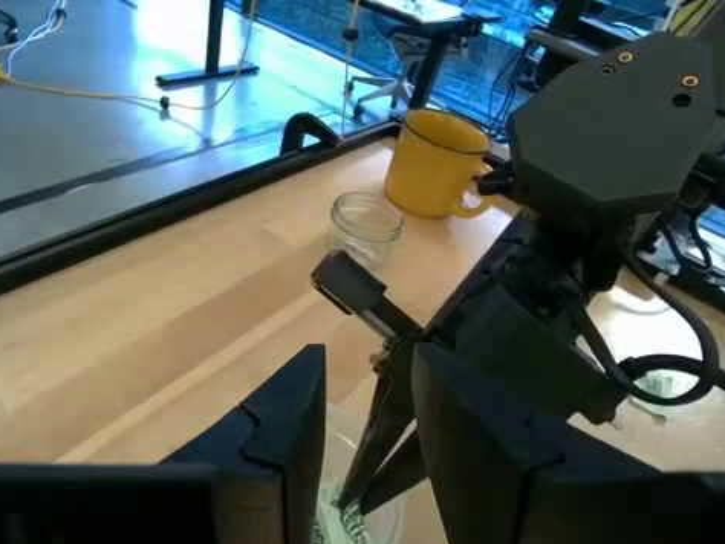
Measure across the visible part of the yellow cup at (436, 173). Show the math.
Physical size ≈ 12.7 cm
Opposite edges: (435, 218), (439, 112)
Size in pixels = √((439 − 435)² + (218 − 112)²) = 106 px
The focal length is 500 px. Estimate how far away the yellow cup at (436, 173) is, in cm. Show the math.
Distance = focal length × physical size / size in pixels = 500 × 12.7 / 106 = 59.9 cm
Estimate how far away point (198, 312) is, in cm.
40.5
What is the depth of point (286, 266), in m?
0.475
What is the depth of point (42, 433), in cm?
30.1
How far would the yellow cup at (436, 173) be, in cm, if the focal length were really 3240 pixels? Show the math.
Distance = focal length × physical size / size in pixels = 3240 × 12.7 / 106 = 388.2 cm
